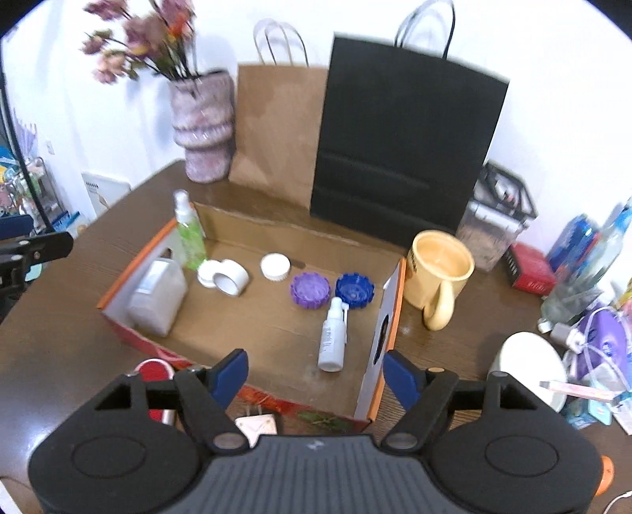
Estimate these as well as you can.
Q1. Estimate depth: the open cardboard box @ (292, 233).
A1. 0.412 m

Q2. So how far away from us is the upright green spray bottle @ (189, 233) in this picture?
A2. 0.374 m

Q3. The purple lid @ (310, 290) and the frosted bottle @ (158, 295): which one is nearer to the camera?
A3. the frosted bottle

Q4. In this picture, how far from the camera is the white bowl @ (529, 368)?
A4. 0.304 m

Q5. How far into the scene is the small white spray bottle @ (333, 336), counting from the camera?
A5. 0.341 m

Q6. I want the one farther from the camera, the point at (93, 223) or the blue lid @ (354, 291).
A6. the point at (93, 223)

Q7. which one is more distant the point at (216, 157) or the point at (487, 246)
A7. the point at (216, 157)

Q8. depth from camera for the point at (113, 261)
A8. 0.426 m

